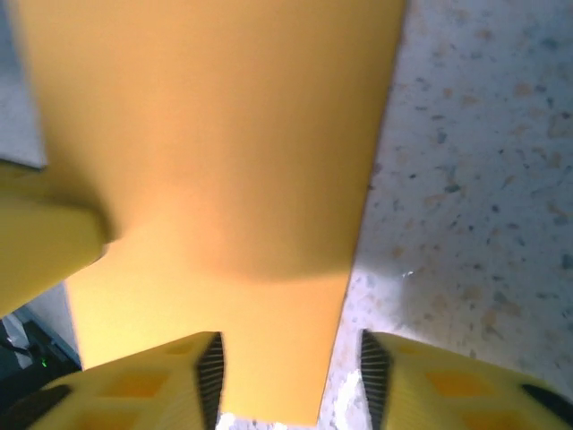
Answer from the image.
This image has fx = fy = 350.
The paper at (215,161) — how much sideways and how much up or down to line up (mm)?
left: 23mm / up: 41mm
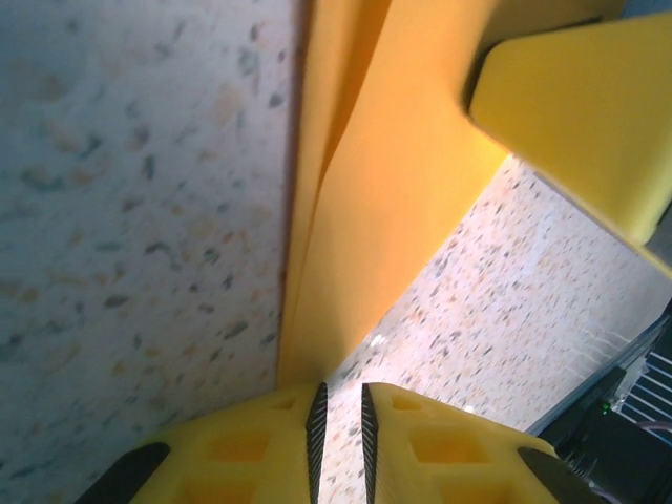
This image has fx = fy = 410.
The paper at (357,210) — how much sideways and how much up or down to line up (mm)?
right: 3mm / up: 45mm
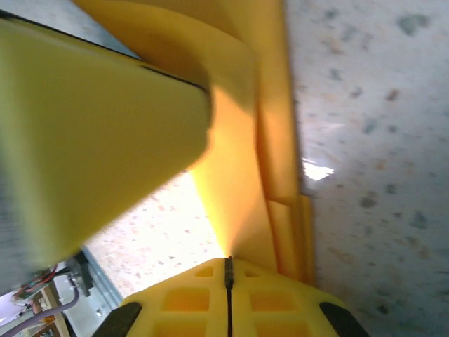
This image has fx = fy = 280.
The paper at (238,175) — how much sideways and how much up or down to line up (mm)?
right: 3mm / up: 34mm
